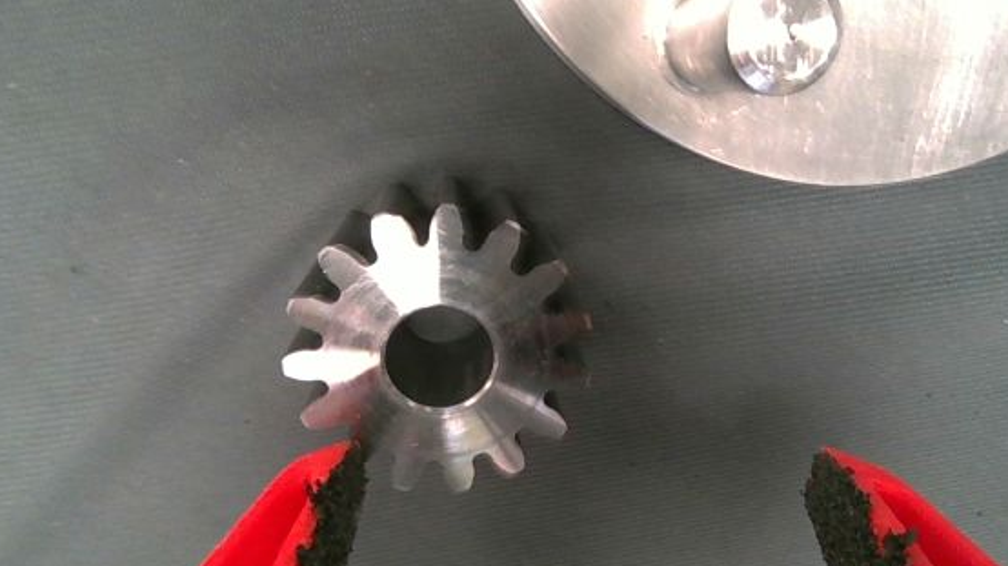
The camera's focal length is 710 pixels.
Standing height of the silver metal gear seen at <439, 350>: 0.016 metres
